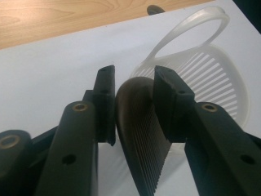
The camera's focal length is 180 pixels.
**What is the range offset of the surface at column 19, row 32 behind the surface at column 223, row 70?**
34 mm

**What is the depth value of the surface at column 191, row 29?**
359 mm

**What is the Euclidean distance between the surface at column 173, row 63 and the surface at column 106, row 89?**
124 mm

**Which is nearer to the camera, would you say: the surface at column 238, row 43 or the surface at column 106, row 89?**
the surface at column 106, row 89

